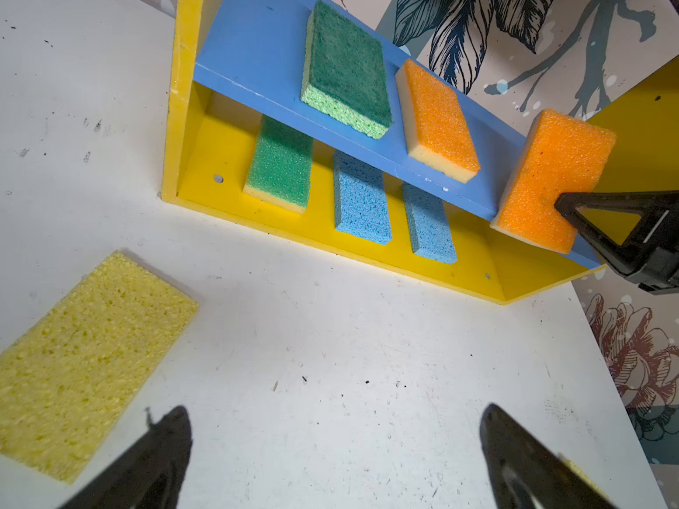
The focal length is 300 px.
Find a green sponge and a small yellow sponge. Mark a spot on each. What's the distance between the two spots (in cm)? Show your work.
Green sponge: at (282, 162), depth ≈ 33.6 cm
Small yellow sponge: at (46, 400), depth ≈ 17.6 cm
Gap across the image ≈ 21.1 cm
Depth gap = 33.6 - 17.6 = 16.0 cm
Distance = √(gap across the image² + depth gap²) = √(21.1² + 16.0²) = 26.5 cm
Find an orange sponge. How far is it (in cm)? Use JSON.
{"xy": [567, 147], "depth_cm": 28.0}
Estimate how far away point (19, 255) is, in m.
0.211
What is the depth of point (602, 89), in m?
0.536
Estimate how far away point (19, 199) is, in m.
0.226
